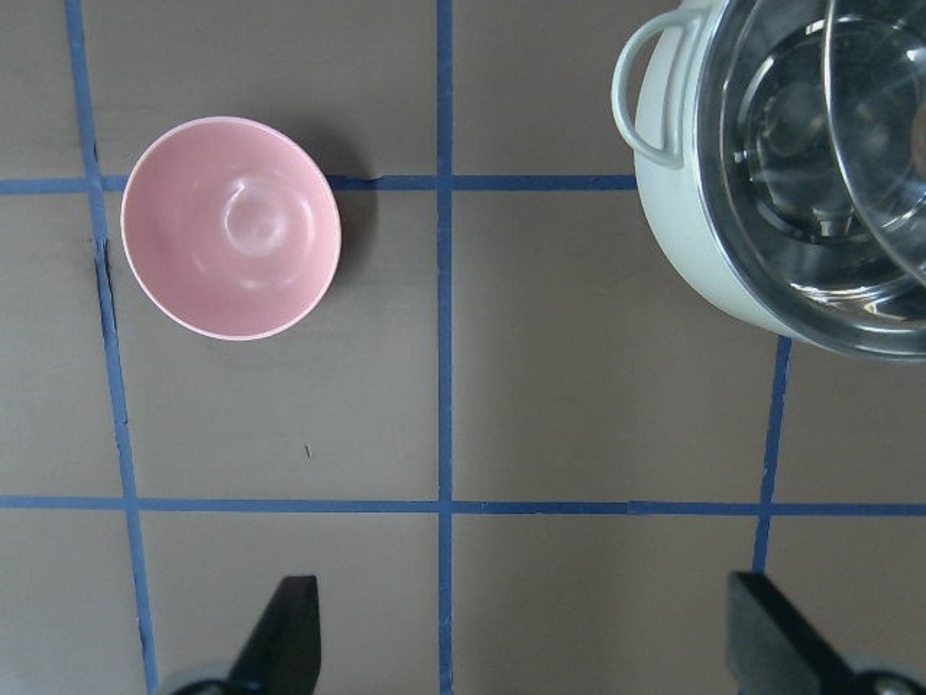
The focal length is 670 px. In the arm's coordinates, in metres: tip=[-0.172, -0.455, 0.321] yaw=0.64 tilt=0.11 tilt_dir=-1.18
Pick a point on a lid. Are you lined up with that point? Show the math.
Lid: pixel (876, 36)
Spot straight below the gripper: (497, 334)
Error right in the picture ≈ 0.218 m
Error up in the picture ≈ 0.183 m
Picture right, in the arm's axes = (cos(yaw), sin(yaw)) = (cos(0.64), sin(0.64)) = (0.802, 0.597)
Picture up, in the arm's axes = (-sin(yaw), cos(yaw)) = (-0.597, 0.802)
Move = error right · picture right + error up · picture up = 0.218 · (0.802, 0.597) + 0.183 · (-0.597, 0.802) = (0.066, 0.277) m
Goal = tip + move = (-0.172, -0.455) + (0.066, 0.277) = (-0.106, -0.178) m
Length of the move = √(0.066² + 0.277²) = 0.285 m
Lined up (within 0.02 m)? 0.285 ≥ 0.02, so no
